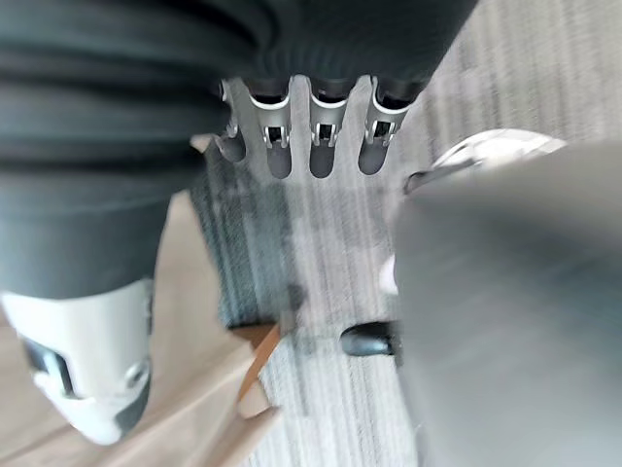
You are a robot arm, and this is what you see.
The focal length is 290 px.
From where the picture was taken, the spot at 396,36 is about 6.4 cm away.
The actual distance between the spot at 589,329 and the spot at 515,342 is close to 2.0 cm.
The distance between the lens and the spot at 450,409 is 10.8 cm.
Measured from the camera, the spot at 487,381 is 9.8 cm away.
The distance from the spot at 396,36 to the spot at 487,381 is 10.6 cm.
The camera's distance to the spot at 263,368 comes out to 65.8 cm.
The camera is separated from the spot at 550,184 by 11.0 cm.
